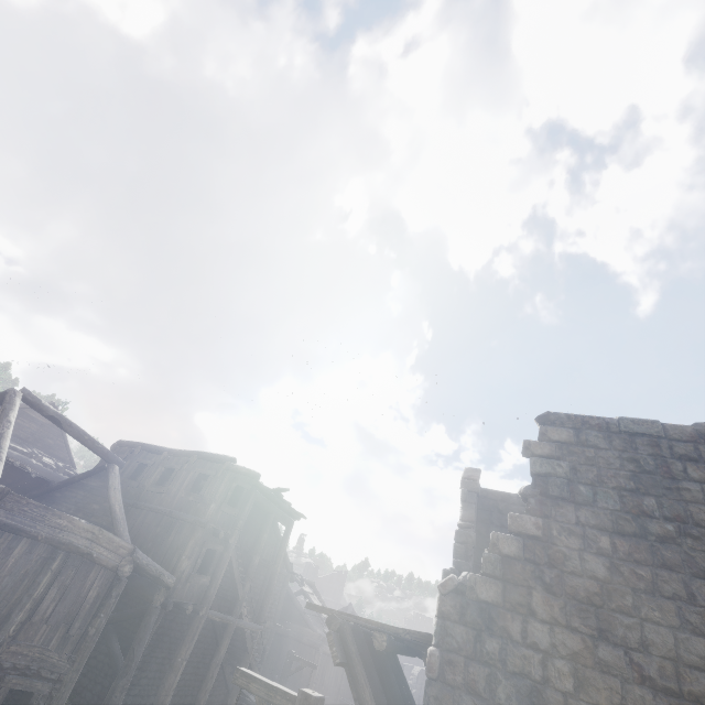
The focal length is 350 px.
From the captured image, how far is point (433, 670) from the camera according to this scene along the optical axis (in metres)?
5.79

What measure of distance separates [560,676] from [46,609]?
12.7 meters

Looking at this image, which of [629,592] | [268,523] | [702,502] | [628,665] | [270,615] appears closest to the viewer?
[628,665]

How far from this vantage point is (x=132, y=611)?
1337cm

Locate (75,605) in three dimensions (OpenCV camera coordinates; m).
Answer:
(-8.18, 7.47, 10.41)

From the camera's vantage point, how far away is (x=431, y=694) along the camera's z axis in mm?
5656

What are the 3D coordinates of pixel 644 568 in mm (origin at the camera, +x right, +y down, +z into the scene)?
(4962, 3672, 5980)

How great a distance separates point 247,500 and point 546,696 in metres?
14.9

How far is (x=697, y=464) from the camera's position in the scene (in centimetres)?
677

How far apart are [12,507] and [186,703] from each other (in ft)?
47.3

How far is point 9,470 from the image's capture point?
1470 cm

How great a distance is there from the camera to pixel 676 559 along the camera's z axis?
5.96 metres

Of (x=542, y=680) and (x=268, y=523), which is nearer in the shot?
(x=542, y=680)

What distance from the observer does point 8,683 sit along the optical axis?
8930mm

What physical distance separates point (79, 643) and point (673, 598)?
1481 centimetres

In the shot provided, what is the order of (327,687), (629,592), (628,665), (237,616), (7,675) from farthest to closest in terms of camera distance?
(327,687), (237,616), (7,675), (629,592), (628,665)

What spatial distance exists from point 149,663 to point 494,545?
55.3 ft

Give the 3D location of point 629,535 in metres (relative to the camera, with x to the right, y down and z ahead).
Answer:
(4.97, 3.29, 6.32)

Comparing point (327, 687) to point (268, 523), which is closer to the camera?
point (268, 523)

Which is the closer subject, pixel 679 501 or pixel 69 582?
pixel 679 501

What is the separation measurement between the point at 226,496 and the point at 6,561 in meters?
8.04

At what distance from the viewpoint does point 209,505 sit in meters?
15.6

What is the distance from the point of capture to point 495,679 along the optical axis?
5.59 m
